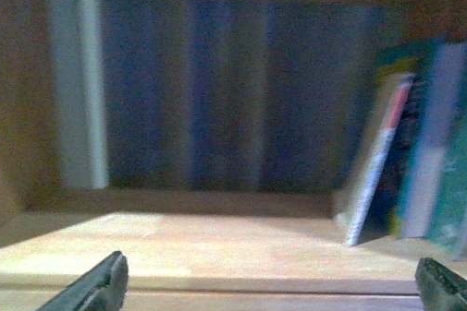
The teal book at pixel (465,162) sits 38 centimeters from the gripper's fingertips.
